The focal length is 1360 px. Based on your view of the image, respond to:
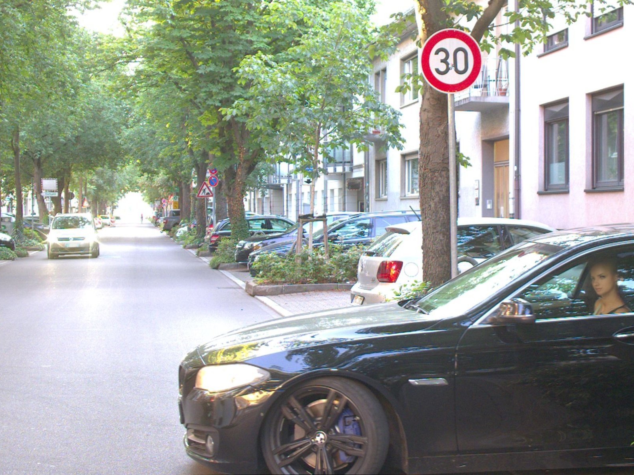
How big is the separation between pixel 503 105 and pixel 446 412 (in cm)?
2684

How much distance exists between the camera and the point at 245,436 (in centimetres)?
715

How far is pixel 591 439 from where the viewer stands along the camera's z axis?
734 centimetres

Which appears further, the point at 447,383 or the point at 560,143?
the point at 560,143

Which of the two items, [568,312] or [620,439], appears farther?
[568,312]

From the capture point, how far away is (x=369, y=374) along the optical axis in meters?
7.13

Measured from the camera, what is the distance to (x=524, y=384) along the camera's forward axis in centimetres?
712

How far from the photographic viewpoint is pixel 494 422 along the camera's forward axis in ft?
23.6

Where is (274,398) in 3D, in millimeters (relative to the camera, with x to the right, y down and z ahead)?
(-222, 838, 7126)

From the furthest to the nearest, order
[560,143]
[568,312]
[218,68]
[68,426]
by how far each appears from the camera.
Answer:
[218,68], [560,143], [68,426], [568,312]

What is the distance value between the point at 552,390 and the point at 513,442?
0.35 m

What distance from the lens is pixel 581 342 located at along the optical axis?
285 inches

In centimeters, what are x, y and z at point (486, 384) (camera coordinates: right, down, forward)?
(88, 76, 708)

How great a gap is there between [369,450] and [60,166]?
7290 cm

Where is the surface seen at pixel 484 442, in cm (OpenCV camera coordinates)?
(89, 108, 724)

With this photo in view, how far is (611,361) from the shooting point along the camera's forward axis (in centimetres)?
726

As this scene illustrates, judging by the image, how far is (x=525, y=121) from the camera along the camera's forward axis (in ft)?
105

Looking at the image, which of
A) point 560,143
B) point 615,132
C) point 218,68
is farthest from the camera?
point 218,68

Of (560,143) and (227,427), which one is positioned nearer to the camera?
(227,427)

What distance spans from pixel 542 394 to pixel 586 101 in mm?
21121

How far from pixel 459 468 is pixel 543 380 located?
2.09 feet

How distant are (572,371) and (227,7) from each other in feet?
106

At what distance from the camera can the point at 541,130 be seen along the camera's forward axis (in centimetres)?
3079
